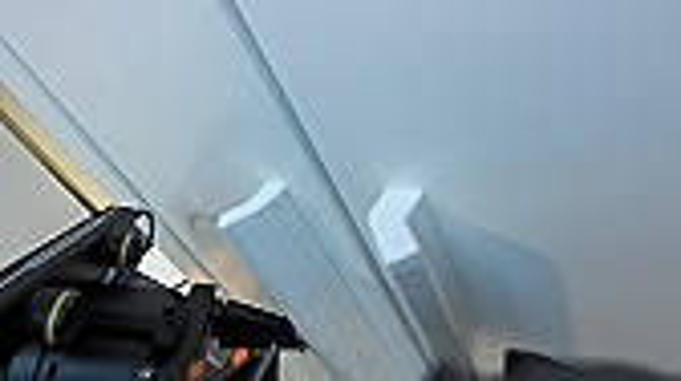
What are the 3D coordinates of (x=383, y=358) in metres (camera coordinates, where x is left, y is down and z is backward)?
(-0.029, 0.093, -0.200)

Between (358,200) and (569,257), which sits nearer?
(569,257)

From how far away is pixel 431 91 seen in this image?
0.286 feet

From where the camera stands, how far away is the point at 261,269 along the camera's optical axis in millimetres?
159

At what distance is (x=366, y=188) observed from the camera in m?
0.126

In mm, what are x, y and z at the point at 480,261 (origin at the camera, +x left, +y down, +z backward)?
(-49, 22, -116)

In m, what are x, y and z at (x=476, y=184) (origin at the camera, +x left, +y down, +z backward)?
(-0.040, -0.003, -0.097)

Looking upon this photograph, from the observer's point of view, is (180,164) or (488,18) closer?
(488,18)

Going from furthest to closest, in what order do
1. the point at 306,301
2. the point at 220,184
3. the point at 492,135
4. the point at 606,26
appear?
the point at 220,184 > the point at 306,301 > the point at 492,135 > the point at 606,26

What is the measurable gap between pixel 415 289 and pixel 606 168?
5.5cm

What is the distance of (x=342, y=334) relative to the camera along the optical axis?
0.608 feet

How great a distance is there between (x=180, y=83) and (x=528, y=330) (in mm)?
174

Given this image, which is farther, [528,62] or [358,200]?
[358,200]

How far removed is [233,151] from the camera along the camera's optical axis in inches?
6.74

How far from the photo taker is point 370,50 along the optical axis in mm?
90

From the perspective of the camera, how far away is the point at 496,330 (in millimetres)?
136

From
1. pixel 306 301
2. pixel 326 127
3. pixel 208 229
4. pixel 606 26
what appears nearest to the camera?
pixel 606 26

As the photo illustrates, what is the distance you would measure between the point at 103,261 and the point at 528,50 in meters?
0.209

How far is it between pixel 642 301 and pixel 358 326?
0.124 m

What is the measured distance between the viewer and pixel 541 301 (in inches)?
4.39

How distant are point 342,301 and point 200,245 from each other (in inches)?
7.97

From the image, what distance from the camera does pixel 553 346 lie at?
122 mm

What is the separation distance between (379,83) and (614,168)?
0.056 meters
